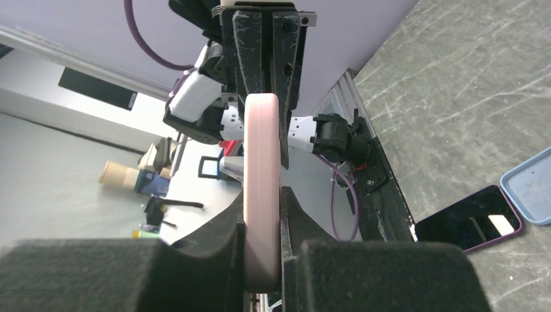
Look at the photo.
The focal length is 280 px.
how long is the pink phone case at column 262, row 158 actually, not in the image
A rough figure will do. 67 mm
Looking at the pink phone case at column 262, row 158, how wide is it? A rough figure will do. 12 mm
Find the depth of the pink phone case at column 262, row 158. A rough figure will do. 97 mm
